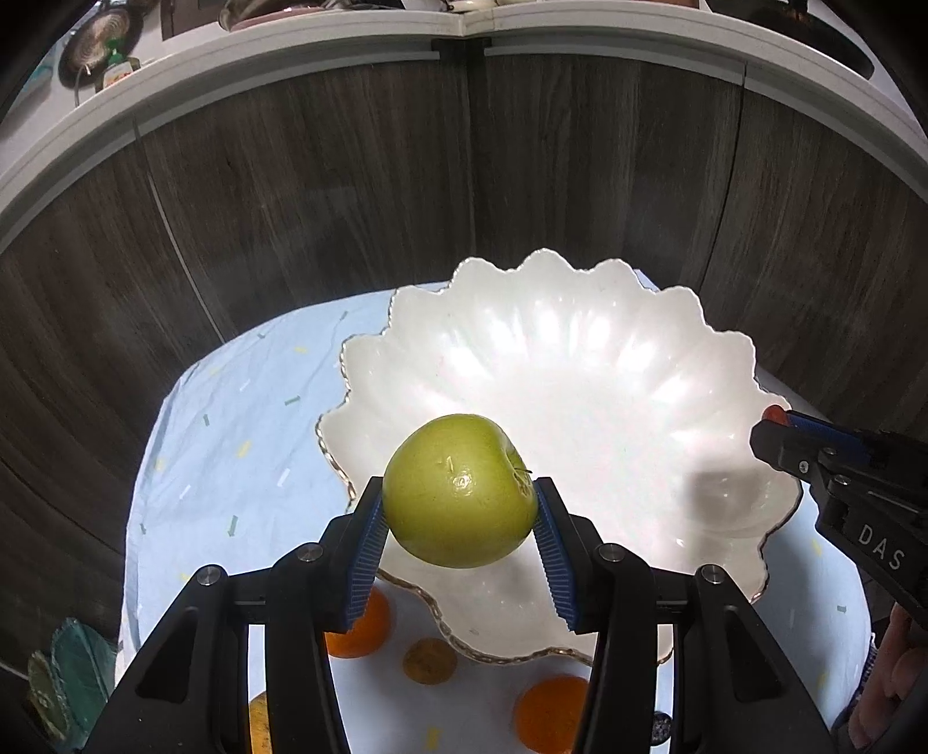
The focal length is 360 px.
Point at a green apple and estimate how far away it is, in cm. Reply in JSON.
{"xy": [459, 493], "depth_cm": 8.6}
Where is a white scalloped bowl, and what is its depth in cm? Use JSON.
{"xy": [610, 383], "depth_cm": 25.7}
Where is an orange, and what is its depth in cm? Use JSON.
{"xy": [369, 632], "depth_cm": 14.1}
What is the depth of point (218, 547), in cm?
18.6
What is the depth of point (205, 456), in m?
0.23
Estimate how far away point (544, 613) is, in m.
0.15
